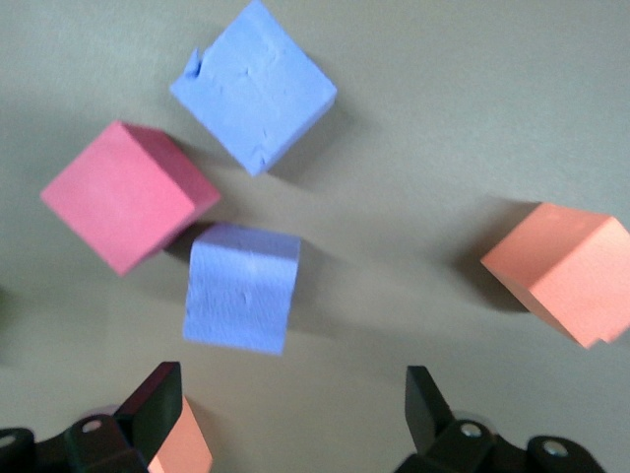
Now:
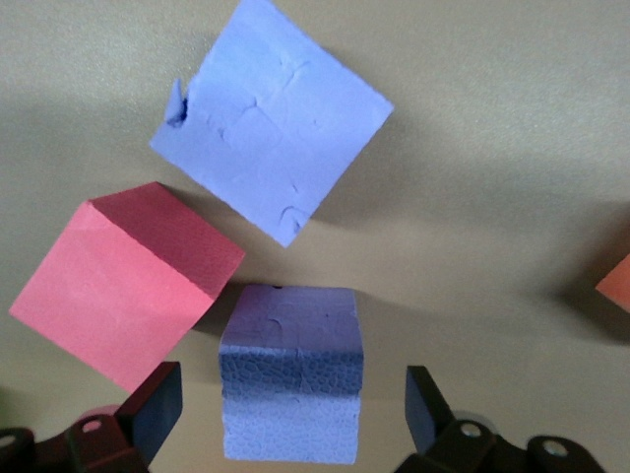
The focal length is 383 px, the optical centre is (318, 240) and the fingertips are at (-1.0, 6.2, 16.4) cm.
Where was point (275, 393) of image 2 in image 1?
[228, 287]
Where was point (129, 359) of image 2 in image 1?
[124, 246]
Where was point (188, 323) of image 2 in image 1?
[174, 222]
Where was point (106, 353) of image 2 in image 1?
[107, 239]
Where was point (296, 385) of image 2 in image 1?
[245, 283]
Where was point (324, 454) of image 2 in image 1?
[258, 342]
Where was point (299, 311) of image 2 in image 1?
[255, 239]
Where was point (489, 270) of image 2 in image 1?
[404, 236]
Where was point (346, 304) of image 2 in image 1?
[292, 240]
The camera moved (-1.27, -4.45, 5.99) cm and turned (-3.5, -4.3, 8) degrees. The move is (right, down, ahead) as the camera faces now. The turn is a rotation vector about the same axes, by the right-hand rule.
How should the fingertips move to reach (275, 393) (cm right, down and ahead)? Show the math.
Match in image 1: (228, 287)
Lens distortion: small
Corrected for the turn = (228, 287) rotated by (3.5, 4.3, -8) degrees = (264, 273)
Disparity in y = 273 - 393 = -120 px
Pixels from centre = 273 - 240 = 33 px
Depth = (focal length * move down - pixels from centre * move ahead) / disparity = (383 * (-4.45) - 33 * 5.99) / (-120) = (-1704.35 - 197.67) / (-120) = -1902.02 / (-120) = 15.9 cm
Right of the camera = (x - centre x) * depth / focal length = (275 - 318) * 15.9 / 383 = -1.8 cm
Down from the camera = (y - centre y) * depth / focal length = (393 - 240) * 15.9 / 383 = 6.4 cm
Offset = (right, down, depth) - fingertips = (-1.8, 6.4, 15.9) - (-1.0, 6.2, 16.4) = (-0.8, 0.2, -0.5) cm
Would closing now pinch that exact spot? yes
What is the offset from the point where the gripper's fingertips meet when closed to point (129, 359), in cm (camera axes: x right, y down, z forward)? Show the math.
Match in image 1: (124, 246)
Lens distortion: small
Corrected for the turn = (124, 246) rotated by (3.5, 4.3, -8) degrees = (160, 247)
Disparity in y = 247 - 359 = -112 px
Pixels from centre = 247 - 240 = 7 px
Depth = (focal length * move down - pixels from centre * move ahead) / disparity = (383 * (-4.45) - 7 * 5.99) / (-112) = (-1704.35 - 41.93) / (-112) = -1746.28 / (-112) = 15.6 cm
Right of the camera = (x - centre x) * depth / focal length = (129 - 318) * 15.6 / 383 = -7.7 cm
Down from the camera = (y - centre y) * depth / focal length = (359 - 240) * 15.6 / 383 = 4.8 cm
Offset = (right, down, depth) - fingertips = (-7.7, 4.8, 15.6) - (-1.0, 6.2, 16.4) = (-6.7, -1.4, -0.8) cm
Would closing now pinch that exact spot? no
